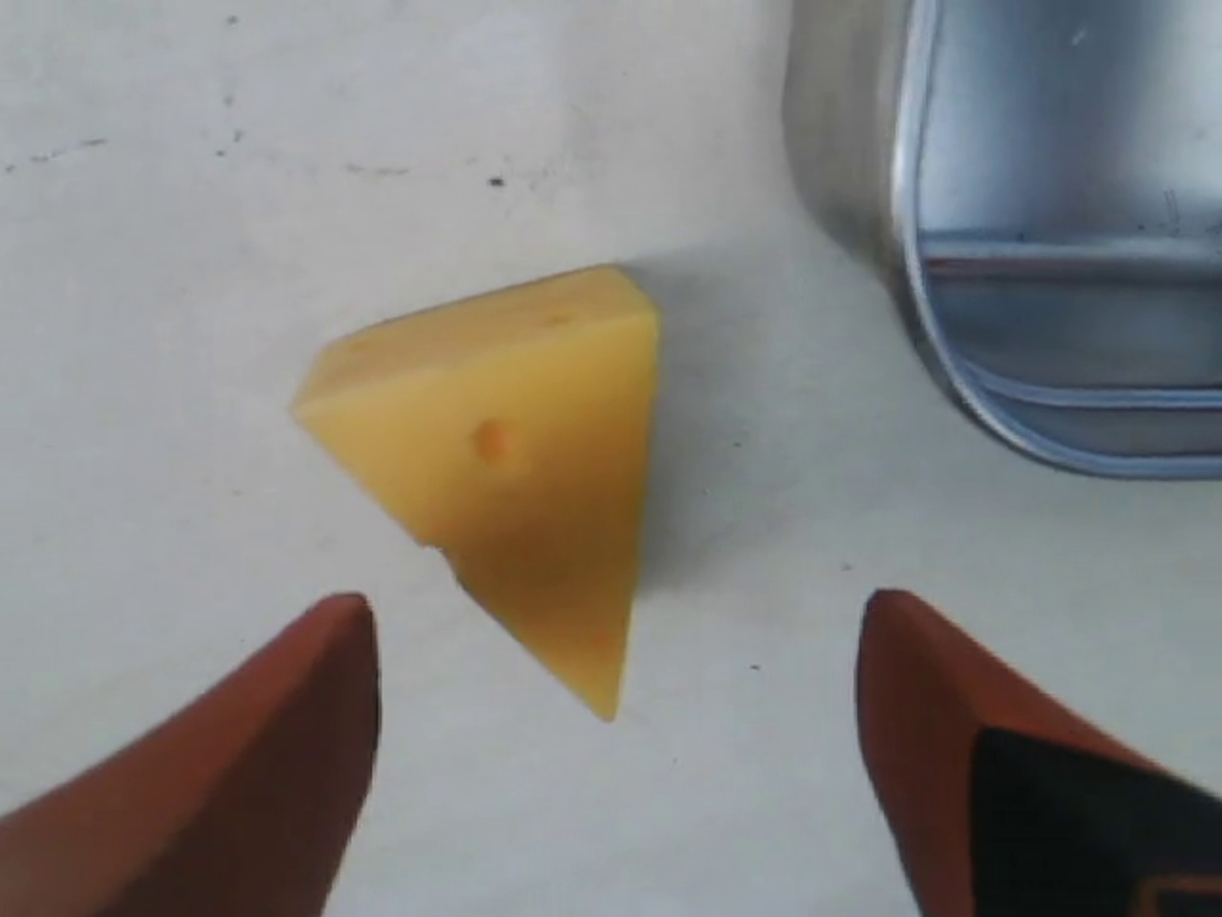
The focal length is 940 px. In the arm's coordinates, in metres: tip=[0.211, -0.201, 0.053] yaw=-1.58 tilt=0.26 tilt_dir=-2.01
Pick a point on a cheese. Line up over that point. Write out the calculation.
Cheese: at (506, 447)
Going straight down, the gripper lands at: (584, 566)
Gap right in the picture ≈ -0.010 m
Gap up in the picture ≈ 0.021 m
Picture right, in the arm's axes = (cos(yaw), sin(yaw)) = (cos(-1.58), sin(-1.58)) = (-0.009, -1.000)
Picture up, in the arm's axes = (-sin(yaw), cos(yaw)) = (1.000, -0.009)
Move = gap right * picture right + gap up * picture up = -0.010 * (-0.009, -1.000) + 0.021 * (1.000, -0.009) = (0.021, 0.010) m
Goal = tip + move = (0.211, -0.201) + (0.021, 0.010) = (0.232, -0.191) m
Distance to move = sqrt(0.021^2 + 0.010^2) = 0.023 m
Already lined up (within 0.02 m)? 0.023 >= 0.02, so no
